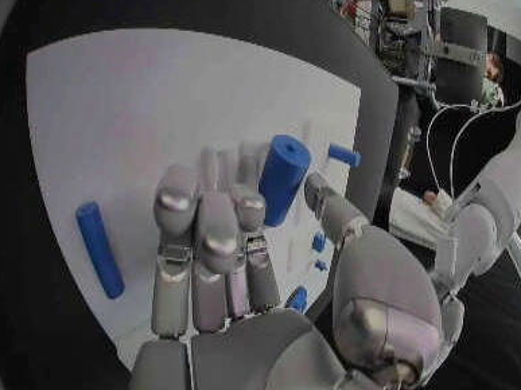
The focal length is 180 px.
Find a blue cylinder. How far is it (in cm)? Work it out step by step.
Position in the image: (283, 178)
Opposite edges: (262, 176), (299, 187)
Apparent size = √((299 - 262)² + (187 - 176)²) = 39 px
True size ≈ 3.0 cm
Distance = focal length × true size / apparent size = 180 × 3.0 / 39 = 13.8 cm
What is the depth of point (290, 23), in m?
0.13
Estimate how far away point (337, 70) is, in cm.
20.6
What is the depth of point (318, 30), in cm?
15.9
